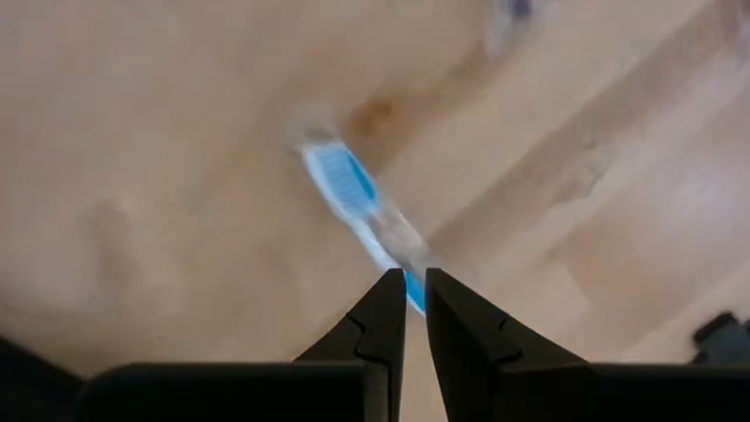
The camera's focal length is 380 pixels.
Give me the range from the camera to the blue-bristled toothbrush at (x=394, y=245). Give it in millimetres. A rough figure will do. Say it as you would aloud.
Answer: One hundred fifty-seven millimetres.
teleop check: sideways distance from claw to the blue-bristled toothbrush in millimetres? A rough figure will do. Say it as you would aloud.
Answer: Left four millimetres.
